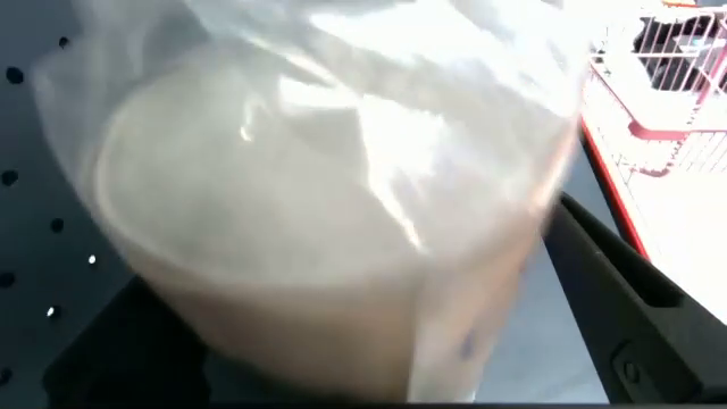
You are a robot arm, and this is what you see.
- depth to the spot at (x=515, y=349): 0.216m
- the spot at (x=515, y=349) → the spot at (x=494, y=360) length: 0.015m
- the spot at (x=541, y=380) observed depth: 0.204m
